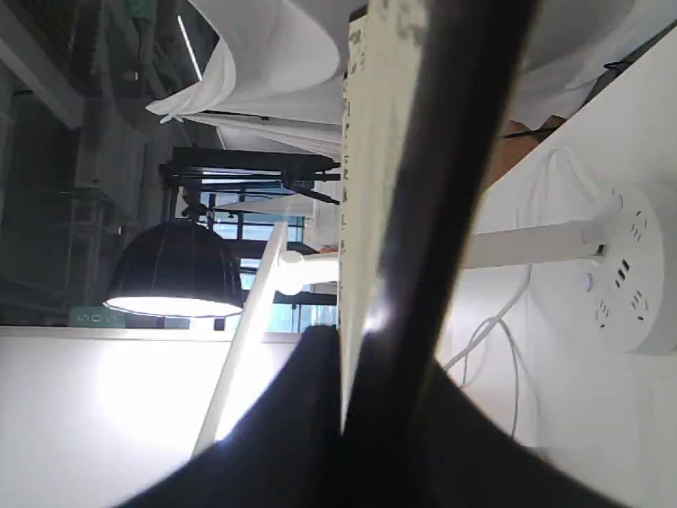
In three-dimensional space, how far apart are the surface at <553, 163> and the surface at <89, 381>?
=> approximately 330 centimeters
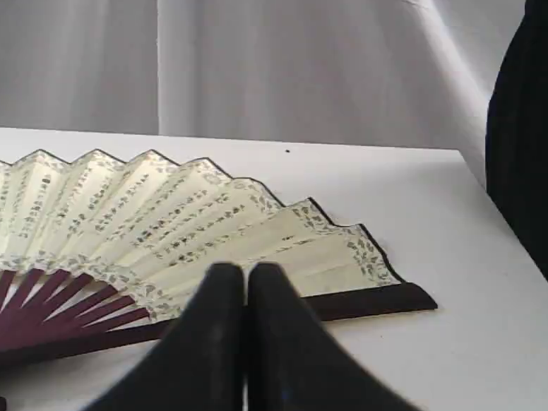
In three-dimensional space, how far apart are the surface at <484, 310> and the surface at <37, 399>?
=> approximately 30 centimeters
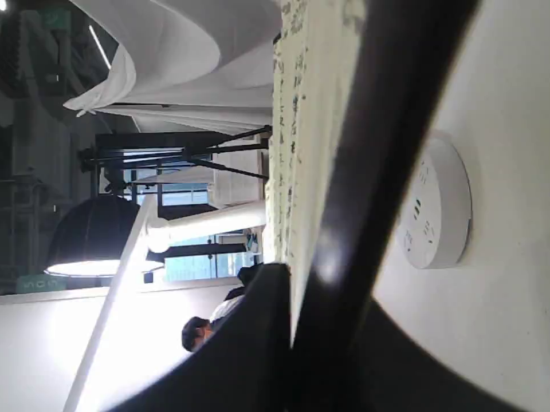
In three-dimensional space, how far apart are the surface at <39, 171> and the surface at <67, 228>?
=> approximately 185 centimeters
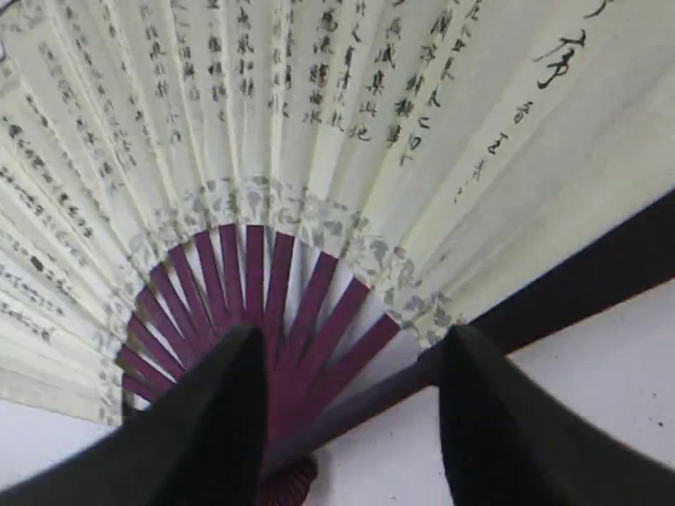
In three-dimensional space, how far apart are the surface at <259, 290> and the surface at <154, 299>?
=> approximately 8 centimeters
